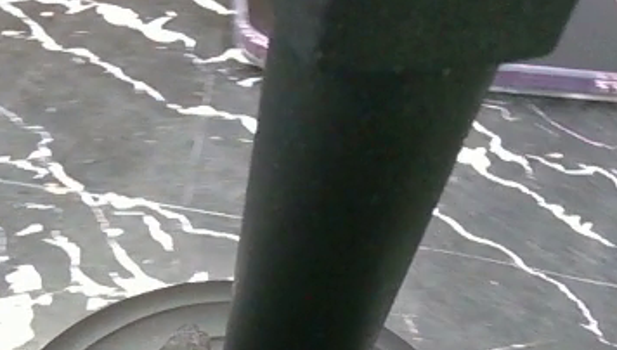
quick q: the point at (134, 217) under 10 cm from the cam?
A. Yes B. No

B. No

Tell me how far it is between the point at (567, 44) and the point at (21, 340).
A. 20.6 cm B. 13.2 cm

A. 20.6 cm

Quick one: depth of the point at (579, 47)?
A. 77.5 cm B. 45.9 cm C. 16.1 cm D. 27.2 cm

D. 27.2 cm

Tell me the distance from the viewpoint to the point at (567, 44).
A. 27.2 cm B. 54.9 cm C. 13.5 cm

A. 27.2 cm

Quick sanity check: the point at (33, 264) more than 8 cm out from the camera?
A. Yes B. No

A. Yes

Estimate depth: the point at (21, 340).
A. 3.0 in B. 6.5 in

B. 6.5 in

